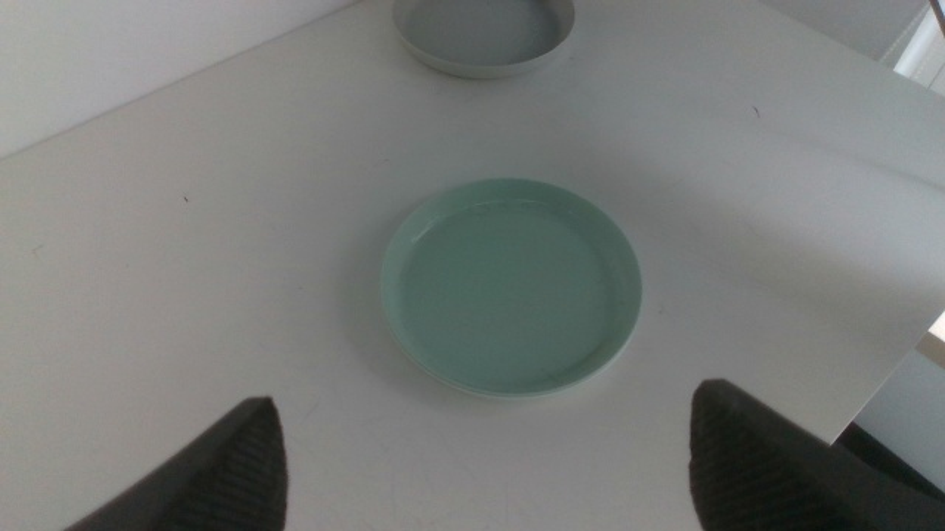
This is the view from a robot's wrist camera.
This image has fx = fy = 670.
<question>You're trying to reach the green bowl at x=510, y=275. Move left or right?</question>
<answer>Right, I think.</answer>
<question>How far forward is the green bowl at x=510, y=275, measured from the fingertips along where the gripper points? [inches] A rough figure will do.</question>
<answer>14 inches ahead.</answer>
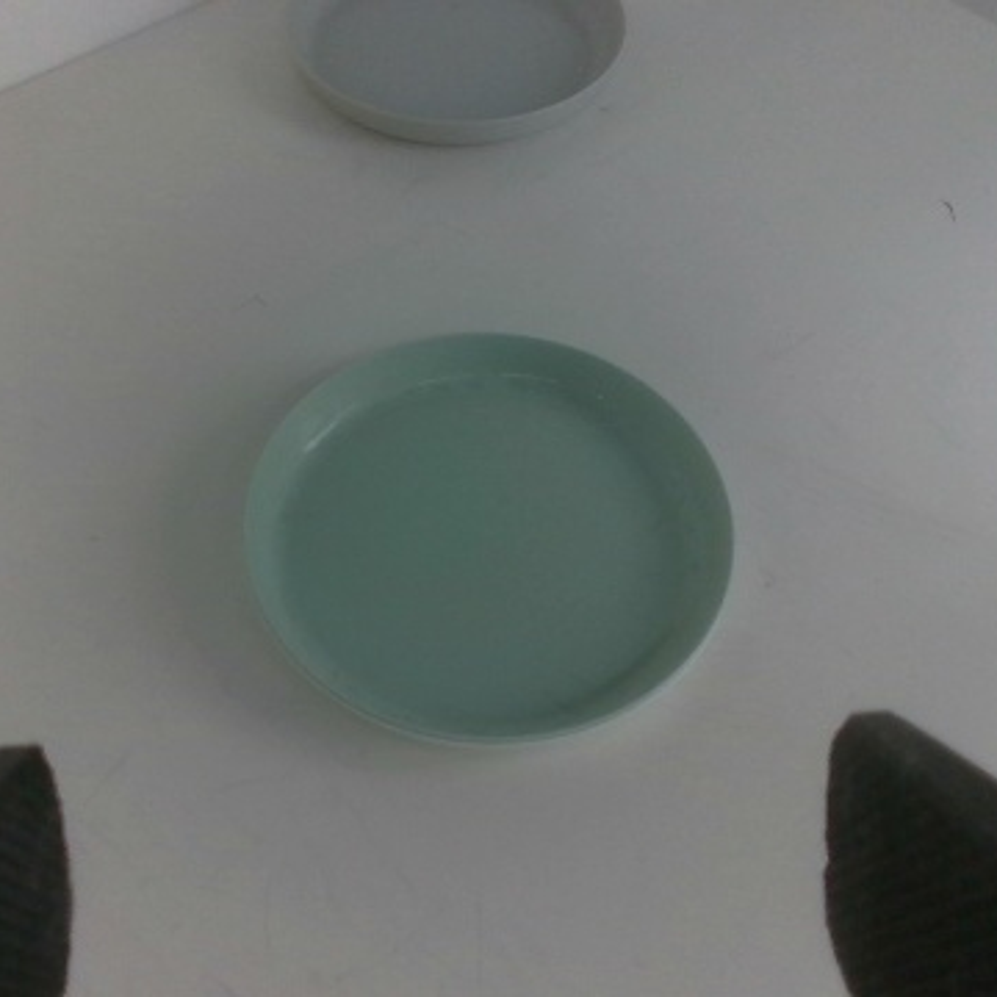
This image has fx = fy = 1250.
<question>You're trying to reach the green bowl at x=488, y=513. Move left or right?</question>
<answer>Right, I think.</answer>
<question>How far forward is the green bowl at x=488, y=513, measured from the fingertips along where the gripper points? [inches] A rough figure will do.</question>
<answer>14 inches ahead.</answer>
